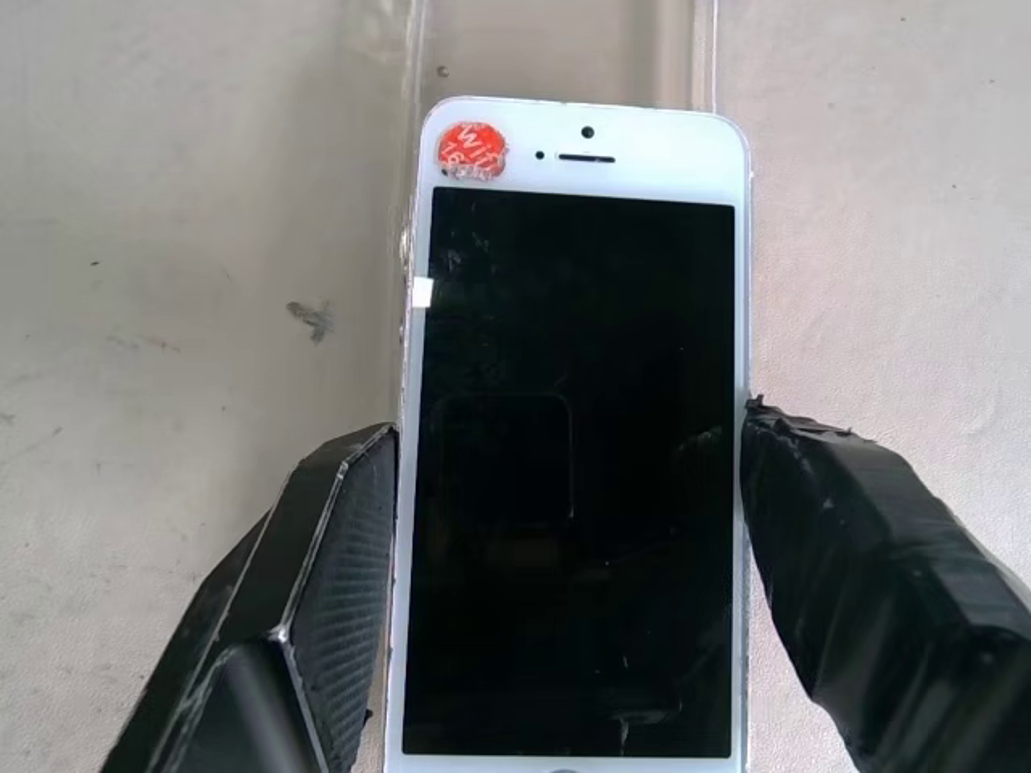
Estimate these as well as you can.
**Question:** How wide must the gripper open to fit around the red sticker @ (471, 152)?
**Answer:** 0.011 m wide.

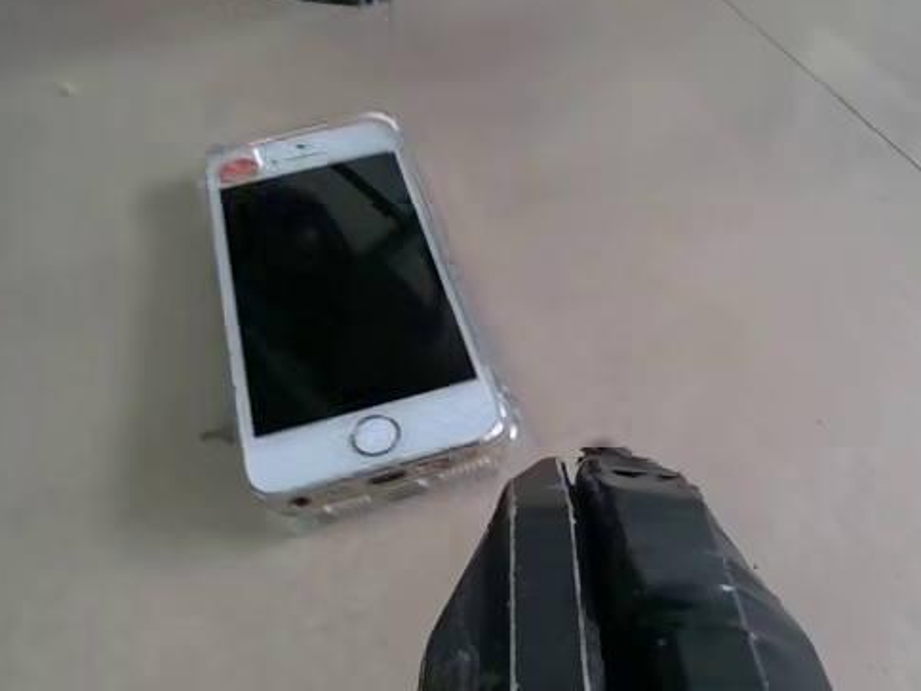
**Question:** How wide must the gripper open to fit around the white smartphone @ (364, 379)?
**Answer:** 0.056 m wide.

